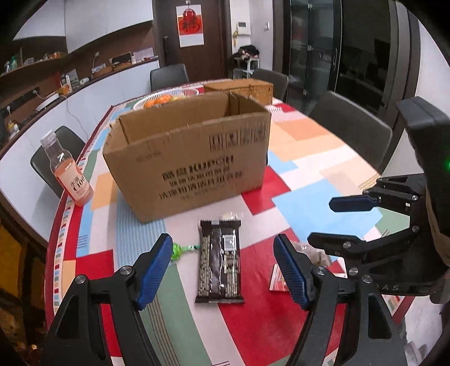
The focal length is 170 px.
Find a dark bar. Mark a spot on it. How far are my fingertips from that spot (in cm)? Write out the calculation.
Where the fingertips would meet: at (222, 236), depth ≈ 13.1 cm
Dark bar: at (221, 261), depth ≈ 21.7 cm
Forward = object depth - fingertip depth = 21.7 - 13.1 = 8.6 cm
Right of the fingertips ≈ -0.2 cm
Down from the fingertips ≈ 5.8 cm
Straight-line distance = √(forward² + right² + down²) = √(8.6² + (-0.2)² + 5.8²) = 10.4 cm
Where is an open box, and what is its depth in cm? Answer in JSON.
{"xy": [185, 160], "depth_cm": 21.9}
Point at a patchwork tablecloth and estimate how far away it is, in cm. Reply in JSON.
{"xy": [309, 174], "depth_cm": 34.6}
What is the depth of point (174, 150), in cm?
20.3
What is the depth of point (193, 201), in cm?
28.2
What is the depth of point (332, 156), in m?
0.392
